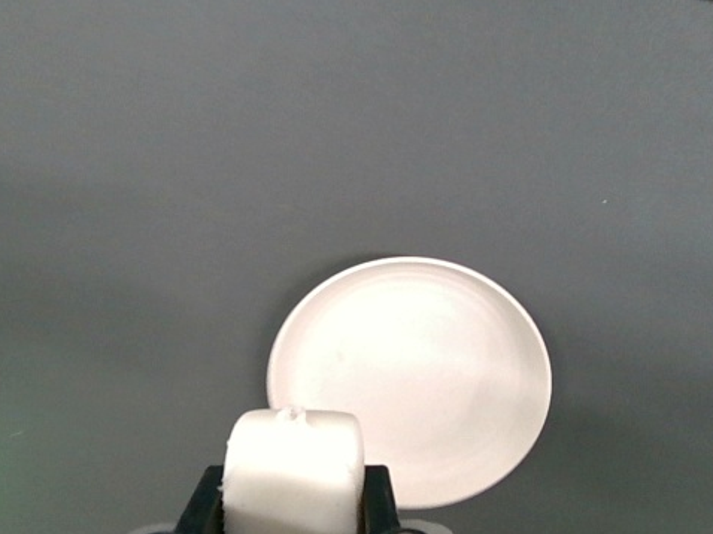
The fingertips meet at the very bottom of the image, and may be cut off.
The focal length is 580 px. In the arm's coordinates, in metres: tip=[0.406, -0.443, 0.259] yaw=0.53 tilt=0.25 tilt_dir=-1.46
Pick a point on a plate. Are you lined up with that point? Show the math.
Plate: at (419, 373)
Going straight down, the gripper lands at: (298, 523)
Gap right in the picture ≈ 0.046 m
Gap up in the picture ≈ -0.070 m (as if seen from straight overhead; perspective puts the point's pixel above the landing spot)
Picture right, in the arm's axes = (cos(yaw), sin(yaw)) = (cos(0.53), sin(0.53)) = (0.863, 0.506)
Picture up, in the arm's axes = (-sin(yaw), cos(yaw)) = (-0.506, 0.863)
Move = gap right · picture right + gap up · picture up = 0.046 · (0.863, 0.506) + (-0.070) · (-0.506, 0.863) = (0.075, -0.037) m
Target = tip + move = (0.406, -0.443) + (0.075, -0.037) = (0.481, -0.480) m
Distance to move = √(0.075² + (-0.037)²) = 0.084 m
Lined up (within 0.02 m)? 0.084 ≥ 0.02, so no
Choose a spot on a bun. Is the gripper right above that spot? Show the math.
Bun: at (294, 530)
Going straight down, the gripper lands at: (298, 523)
Gap right in the picture ≈ 0.003 m
Gap up in the picture ≈ 0.015 m
Picture right, in the arm's axes = (cos(yaw), sin(yaw)) = (cos(0.53), sin(0.53)) = (0.863, 0.506)
Picture up, in the arm's axes = (-sin(yaw), cos(yaw)) = (-0.506, 0.863)
Move = gap right · picture right + gap up · picture up = 0.003 · (0.863, 0.506) + 0.015 · (-0.506, 0.863) = (-0.005, 0.014) m
Target = tip + move = (0.406, -0.443) + (-0.005, 0.014) = (0.401, -0.429) m
Distance to move = √((-0.005)² + 0.014²) = 0.015 m
Lined up (within 0.02 m)? 0.015 < 0.02, so yes
